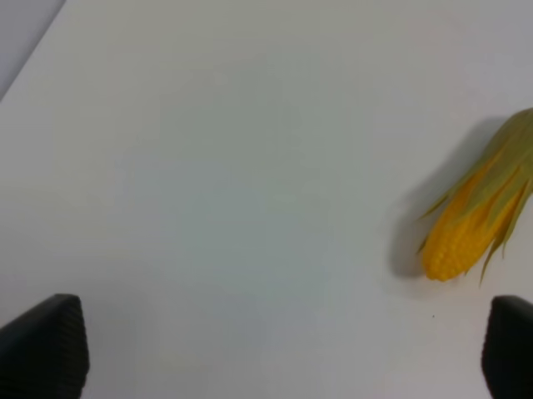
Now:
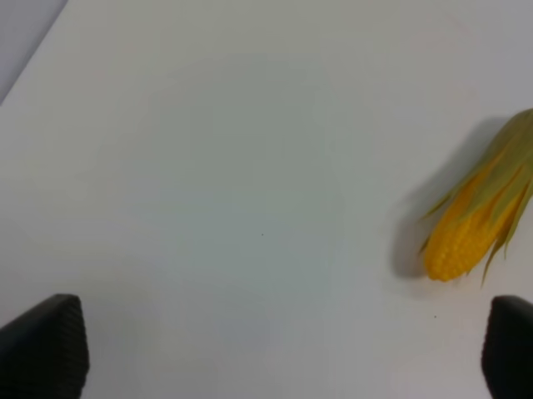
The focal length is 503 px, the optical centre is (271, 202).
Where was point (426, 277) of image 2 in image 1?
[425, 276]
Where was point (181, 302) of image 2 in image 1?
[181, 302]
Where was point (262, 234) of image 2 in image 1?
[261, 235]
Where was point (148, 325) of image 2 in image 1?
[147, 325]
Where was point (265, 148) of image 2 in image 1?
[263, 149]
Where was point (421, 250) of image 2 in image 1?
[420, 250]
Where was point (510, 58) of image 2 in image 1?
[508, 58]
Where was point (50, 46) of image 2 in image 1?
[49, 48]
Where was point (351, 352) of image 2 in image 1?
[349, 352]
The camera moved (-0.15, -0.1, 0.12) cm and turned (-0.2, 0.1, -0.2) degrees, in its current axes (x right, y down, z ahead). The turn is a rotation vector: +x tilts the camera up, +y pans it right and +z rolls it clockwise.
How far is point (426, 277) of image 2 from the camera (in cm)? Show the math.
Match in image 1: (425, 276)
Lens distortion: small
With the camera's turn undone = (425, 276) rotated by (0.2, -0.1, 0.2) degrees = (424, 275)
Shift in x = 424 − 426 = -2 px, too small to triangulate
Depth by eye ≈ 40.2 cm
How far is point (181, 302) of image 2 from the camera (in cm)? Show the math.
Match in image 1: (181, 302)
Lens distortion: small
With the camera's turn undone = (181, 302) rotated by (0.2, -0.1, 0.2) degrees = (180, 300)
Shift in y = 300 − 302 = -2 px, too small to triangulate
Depth by eye ≈ 37.7 cm
